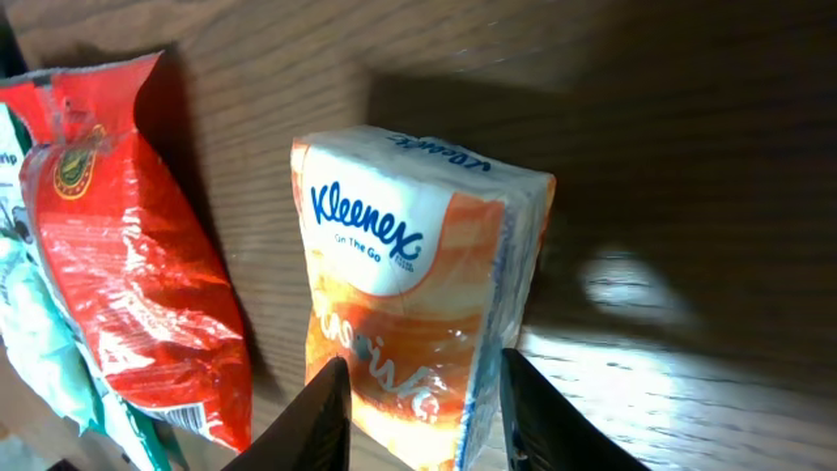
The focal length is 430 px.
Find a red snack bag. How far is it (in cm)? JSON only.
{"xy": [128, 259], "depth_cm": 14.8}
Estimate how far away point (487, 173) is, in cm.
8.2
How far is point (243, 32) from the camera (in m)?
0.121
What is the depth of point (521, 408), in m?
0.074
